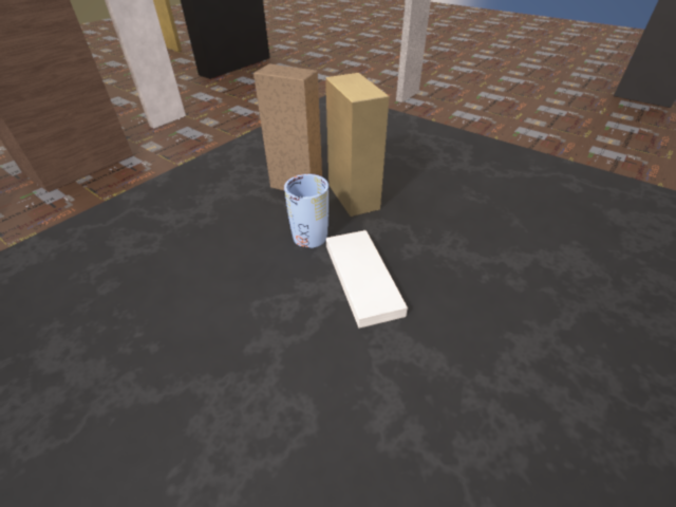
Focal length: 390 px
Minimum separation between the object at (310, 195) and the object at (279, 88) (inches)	2 in
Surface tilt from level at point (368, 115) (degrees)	90°
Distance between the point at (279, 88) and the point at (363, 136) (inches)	4 in
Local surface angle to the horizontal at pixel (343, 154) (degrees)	90°
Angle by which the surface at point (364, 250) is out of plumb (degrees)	90°
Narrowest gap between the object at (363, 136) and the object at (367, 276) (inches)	2 in
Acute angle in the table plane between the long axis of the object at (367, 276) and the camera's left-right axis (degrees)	74°
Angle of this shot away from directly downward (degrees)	47°
